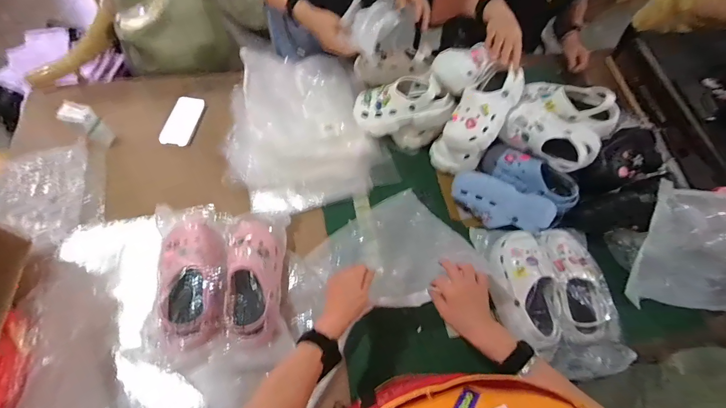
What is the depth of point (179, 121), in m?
0.91
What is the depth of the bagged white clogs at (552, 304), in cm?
71.4
